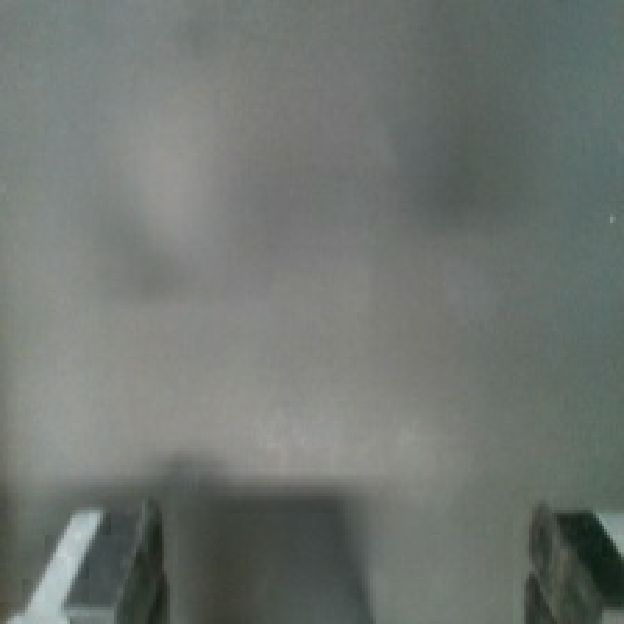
> What depth would a depth sensor at the camera report for the point at (37,413)? No need to be exact.
approximately 0.11m
> Does the camera see the point at (229,32) from a shorter distance than the point at (580,299)?
yes
> What's the depth of the point at (221,494) in this frame? No need to be exact.
approximately 0.12m
> Find the distance between the point at (508,185) and the camera. No need to be exact.
approximately 0.10m
> Distance between the point at (37,413) and the point at (221,494) please
No need to be exact.
approximately 0.04m
> What's the distance from my viewpoint to the point at (165,371)? No need to be exact.
approximately 0.11m
